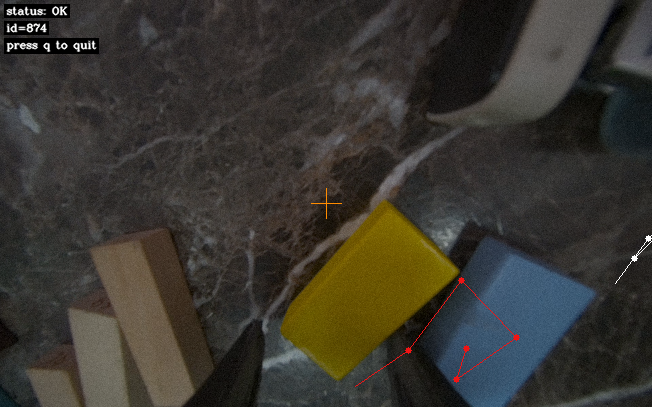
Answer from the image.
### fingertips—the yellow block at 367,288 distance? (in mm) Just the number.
33

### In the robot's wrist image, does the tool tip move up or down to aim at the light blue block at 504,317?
up

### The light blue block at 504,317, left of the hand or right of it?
right

